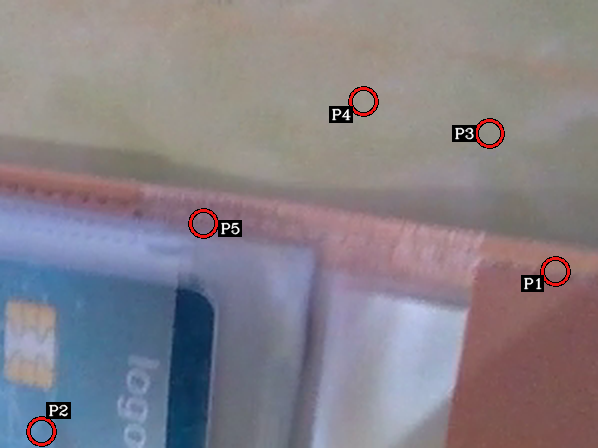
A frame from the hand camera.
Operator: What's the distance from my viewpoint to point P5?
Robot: 99 mm
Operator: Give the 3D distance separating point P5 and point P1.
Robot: 42 mm
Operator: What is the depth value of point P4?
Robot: 93 mm
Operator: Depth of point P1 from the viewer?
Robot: 84 mm
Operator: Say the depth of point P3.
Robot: 88 mm
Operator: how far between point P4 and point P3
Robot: 15 mm
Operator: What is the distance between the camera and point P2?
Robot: 98 mm
